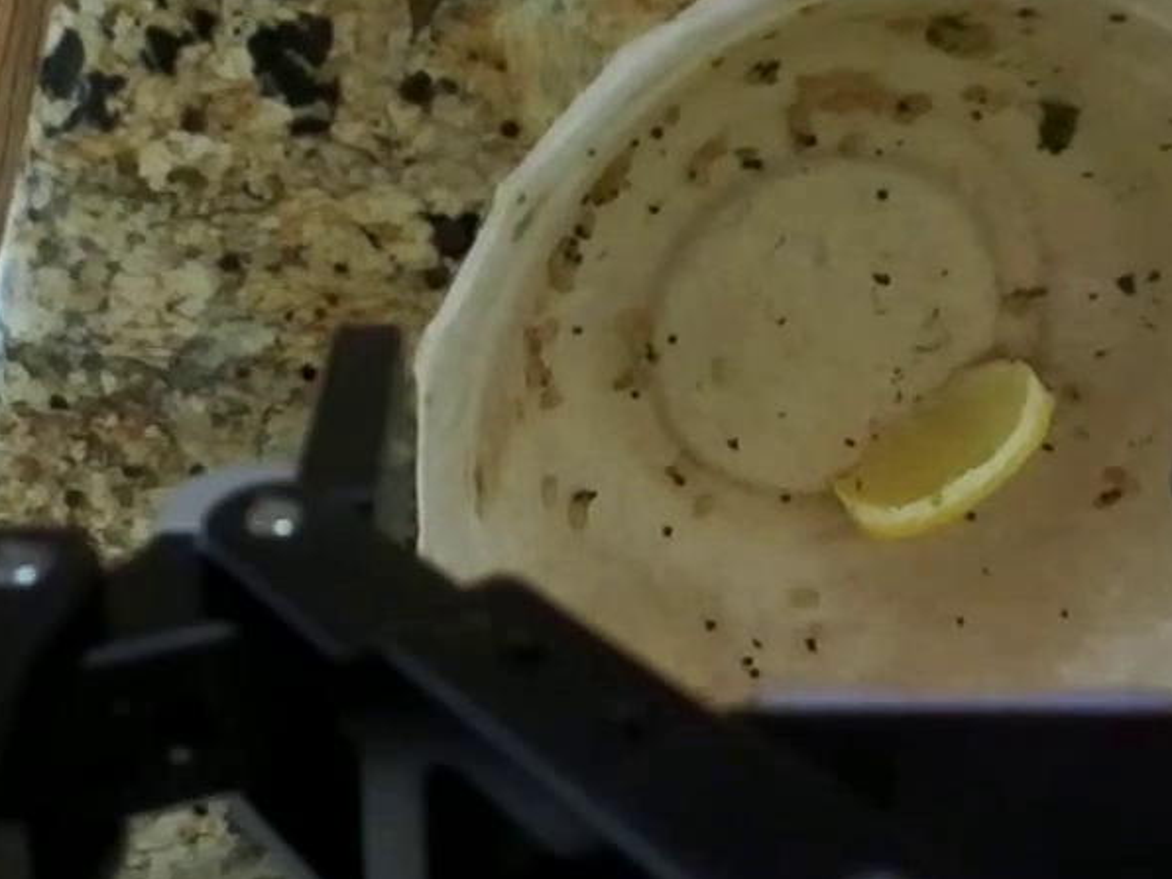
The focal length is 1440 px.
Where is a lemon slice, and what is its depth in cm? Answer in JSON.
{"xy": [946, 455], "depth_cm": 33.3}
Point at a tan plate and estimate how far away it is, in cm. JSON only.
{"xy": [990, 136], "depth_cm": 32.1}
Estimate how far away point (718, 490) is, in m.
0.343
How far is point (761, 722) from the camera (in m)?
0.092
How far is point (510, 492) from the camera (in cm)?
30.0
